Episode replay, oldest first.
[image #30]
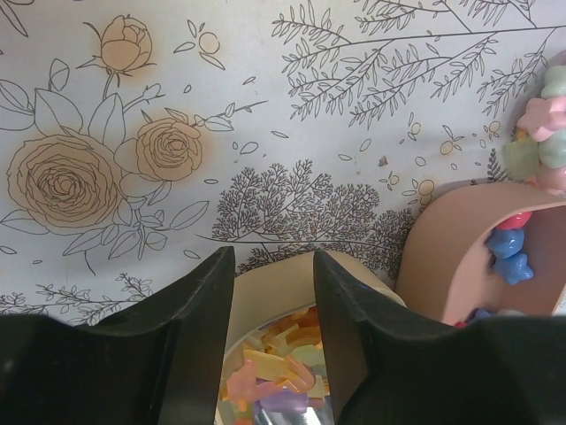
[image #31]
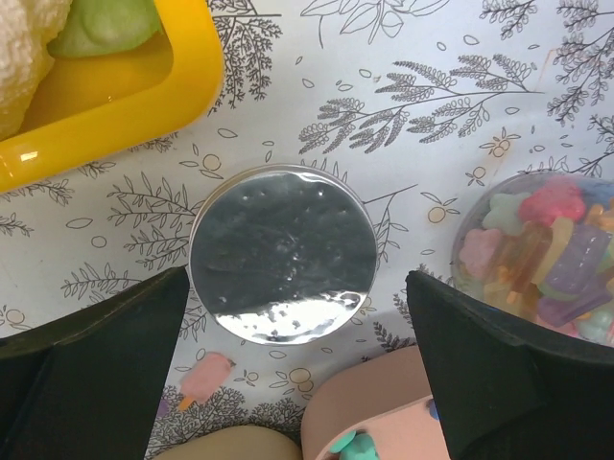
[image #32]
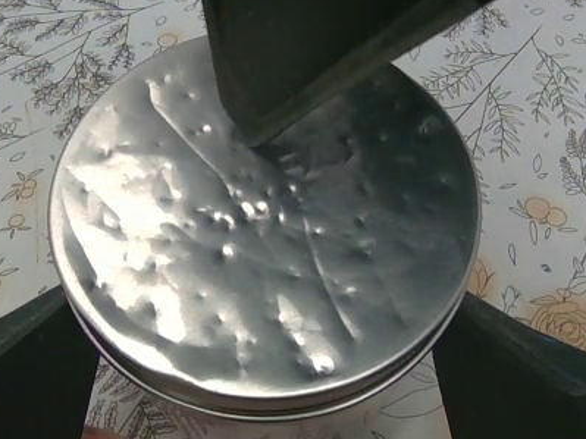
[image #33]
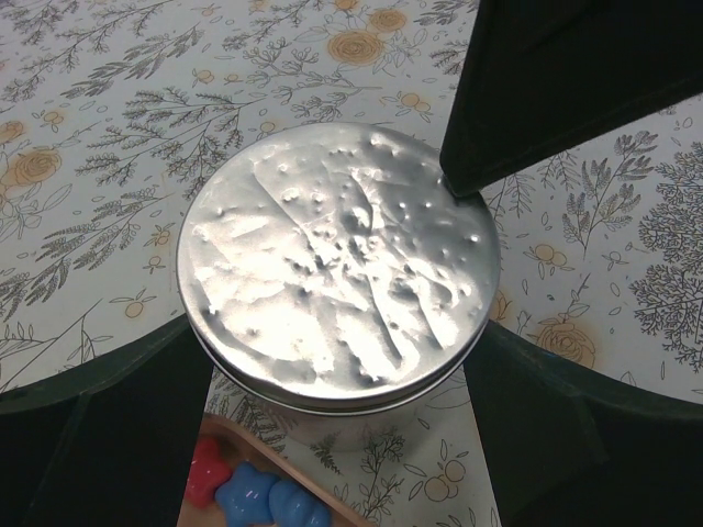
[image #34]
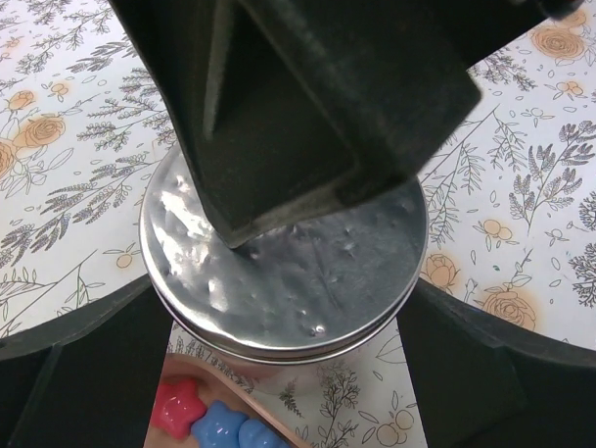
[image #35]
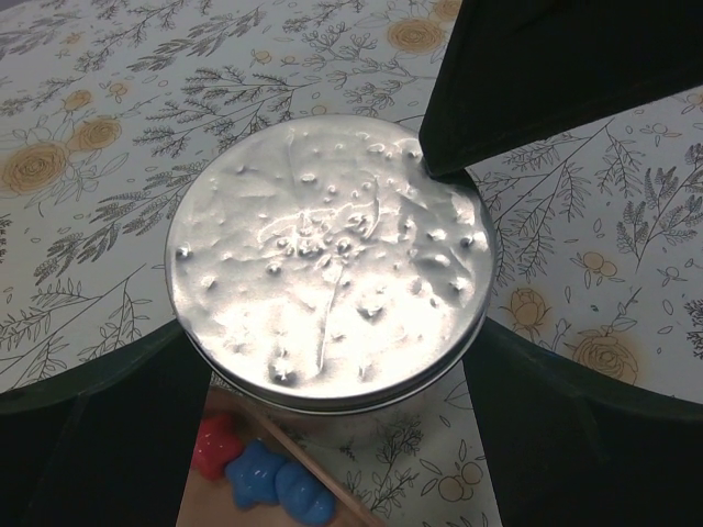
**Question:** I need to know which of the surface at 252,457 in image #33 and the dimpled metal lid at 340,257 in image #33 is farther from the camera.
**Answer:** surface at 252,457 in image #33

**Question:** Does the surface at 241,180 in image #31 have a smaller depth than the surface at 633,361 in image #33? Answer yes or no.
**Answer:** yes

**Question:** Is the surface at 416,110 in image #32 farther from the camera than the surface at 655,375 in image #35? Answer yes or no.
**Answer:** no

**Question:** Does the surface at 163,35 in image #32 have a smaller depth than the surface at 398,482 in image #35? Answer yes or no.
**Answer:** no

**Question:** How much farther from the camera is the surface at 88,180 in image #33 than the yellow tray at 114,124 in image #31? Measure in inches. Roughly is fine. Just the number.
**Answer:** 6

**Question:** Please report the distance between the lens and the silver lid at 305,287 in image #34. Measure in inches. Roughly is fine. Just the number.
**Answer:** 4

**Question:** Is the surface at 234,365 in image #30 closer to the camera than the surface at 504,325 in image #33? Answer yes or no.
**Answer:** yes

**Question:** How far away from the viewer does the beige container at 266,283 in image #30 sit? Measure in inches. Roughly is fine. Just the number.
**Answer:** 6

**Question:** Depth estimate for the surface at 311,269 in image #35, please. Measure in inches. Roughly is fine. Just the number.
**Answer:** 4

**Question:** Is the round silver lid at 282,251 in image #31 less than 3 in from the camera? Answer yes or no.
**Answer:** no

